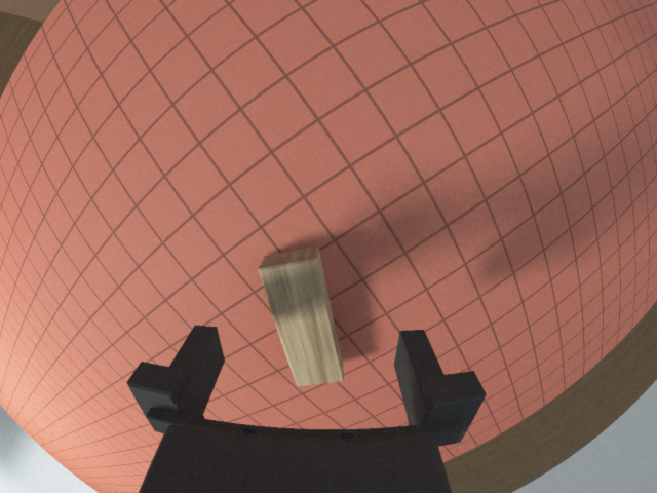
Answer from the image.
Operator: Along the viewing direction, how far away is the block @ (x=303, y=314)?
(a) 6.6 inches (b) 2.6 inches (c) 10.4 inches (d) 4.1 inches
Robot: (a) 6.6 inches
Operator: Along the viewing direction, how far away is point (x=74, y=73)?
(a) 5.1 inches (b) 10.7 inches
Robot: (a) 5.1 inches
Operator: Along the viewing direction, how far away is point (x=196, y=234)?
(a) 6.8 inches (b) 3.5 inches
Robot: (a) 6.8 inches
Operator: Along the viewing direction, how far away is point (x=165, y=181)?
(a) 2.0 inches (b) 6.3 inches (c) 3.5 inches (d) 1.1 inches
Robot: (b) 6.3 inches
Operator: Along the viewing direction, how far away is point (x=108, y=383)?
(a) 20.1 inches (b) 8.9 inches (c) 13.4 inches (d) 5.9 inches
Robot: (b) 8.9 inches
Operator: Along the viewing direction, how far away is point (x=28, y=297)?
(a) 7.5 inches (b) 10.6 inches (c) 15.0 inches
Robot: (a) 7.5 inches
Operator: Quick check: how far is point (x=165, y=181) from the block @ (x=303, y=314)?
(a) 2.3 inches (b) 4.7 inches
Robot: (b) 4.7 inches
